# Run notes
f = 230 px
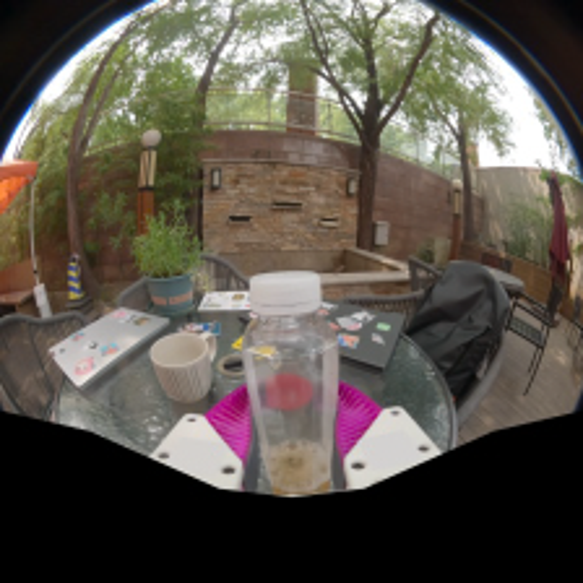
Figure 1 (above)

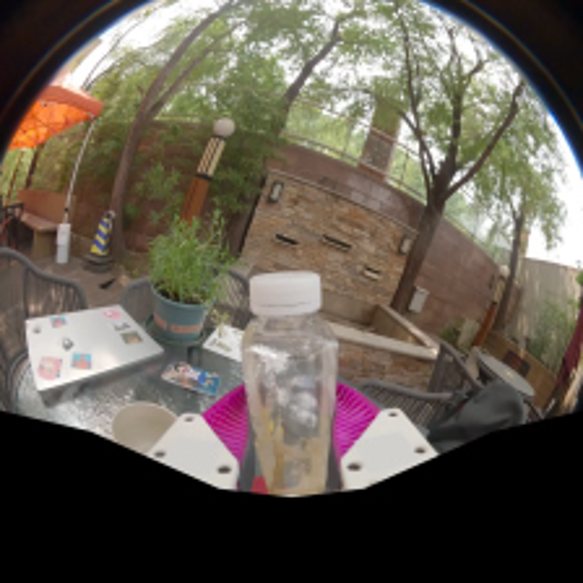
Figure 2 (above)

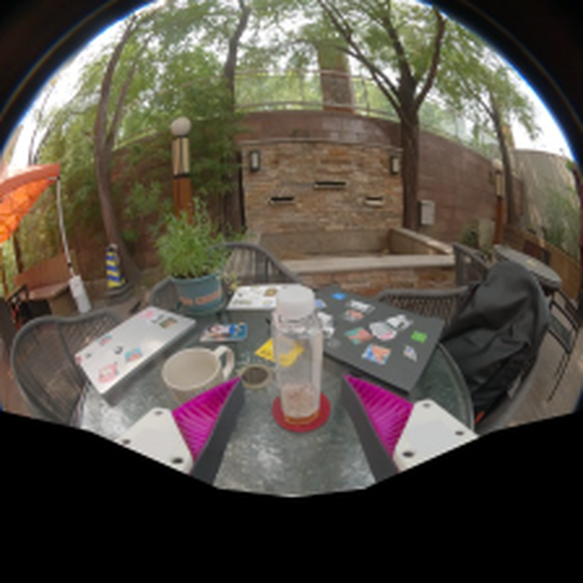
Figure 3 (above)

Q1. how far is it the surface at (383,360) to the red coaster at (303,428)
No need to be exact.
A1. 0.2 m

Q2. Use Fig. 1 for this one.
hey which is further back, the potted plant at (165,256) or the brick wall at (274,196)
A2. the brick wall

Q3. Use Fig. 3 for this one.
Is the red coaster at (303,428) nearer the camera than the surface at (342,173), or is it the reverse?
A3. the red coaster at (303,428)

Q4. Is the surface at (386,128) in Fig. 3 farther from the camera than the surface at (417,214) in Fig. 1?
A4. no

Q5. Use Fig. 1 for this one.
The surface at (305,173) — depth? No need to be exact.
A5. 3.3 m

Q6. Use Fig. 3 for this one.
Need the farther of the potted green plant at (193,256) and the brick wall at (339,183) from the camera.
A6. the brick wall

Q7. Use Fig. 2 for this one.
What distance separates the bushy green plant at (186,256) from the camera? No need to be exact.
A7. 0.4 m

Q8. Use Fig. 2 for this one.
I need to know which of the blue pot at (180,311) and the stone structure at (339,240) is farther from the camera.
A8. the stone structure

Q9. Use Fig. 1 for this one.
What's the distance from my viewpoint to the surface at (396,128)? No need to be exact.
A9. 3.5 m

